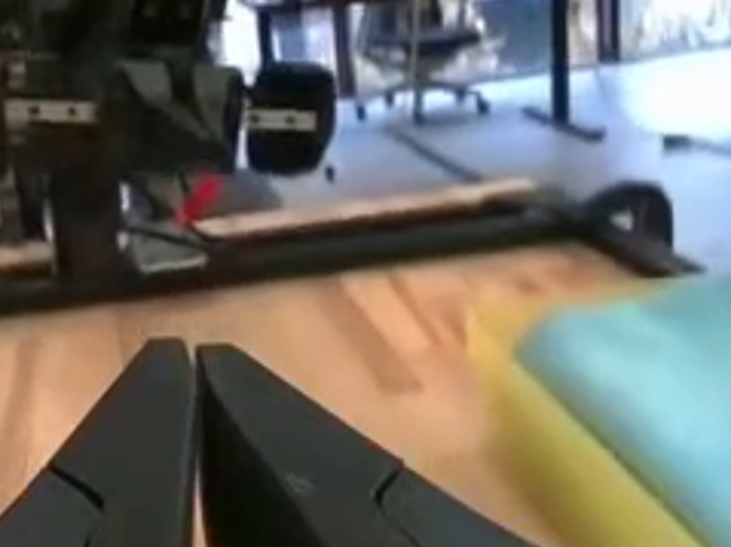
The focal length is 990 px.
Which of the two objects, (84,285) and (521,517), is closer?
(521,517)

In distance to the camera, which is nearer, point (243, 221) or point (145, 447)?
point (145, 447)

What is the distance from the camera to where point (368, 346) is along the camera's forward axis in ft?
2.096

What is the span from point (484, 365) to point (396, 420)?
0.231 ft

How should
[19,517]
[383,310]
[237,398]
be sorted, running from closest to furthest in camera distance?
1. [19,517]
2. [237,398]
3. [383,310]

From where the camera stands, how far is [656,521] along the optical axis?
0.379 m

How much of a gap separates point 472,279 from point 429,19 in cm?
435.2

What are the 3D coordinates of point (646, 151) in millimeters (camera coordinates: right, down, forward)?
(1094, -502, 4371)

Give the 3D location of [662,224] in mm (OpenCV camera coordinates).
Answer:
(214, -38, 817)

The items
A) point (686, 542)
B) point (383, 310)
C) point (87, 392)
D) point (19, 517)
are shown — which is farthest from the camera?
point (383, 310)

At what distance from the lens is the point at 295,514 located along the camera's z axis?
2.81 inches

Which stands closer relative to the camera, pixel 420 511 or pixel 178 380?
pixel 420 511

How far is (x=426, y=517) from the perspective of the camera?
2.80 inches

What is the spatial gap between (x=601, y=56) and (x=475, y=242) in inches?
180.13

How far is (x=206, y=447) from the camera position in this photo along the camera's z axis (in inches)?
3.54

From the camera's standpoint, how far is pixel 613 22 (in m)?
5.102

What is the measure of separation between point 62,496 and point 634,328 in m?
0.443

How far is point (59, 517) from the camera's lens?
0.214 ft

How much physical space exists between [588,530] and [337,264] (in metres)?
0.379

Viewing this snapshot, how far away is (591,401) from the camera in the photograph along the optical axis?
0.442 meters

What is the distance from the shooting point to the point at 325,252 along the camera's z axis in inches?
30.54

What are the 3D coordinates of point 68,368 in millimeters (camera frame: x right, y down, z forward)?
(-189, 62, 620)

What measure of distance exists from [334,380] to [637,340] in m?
0.179
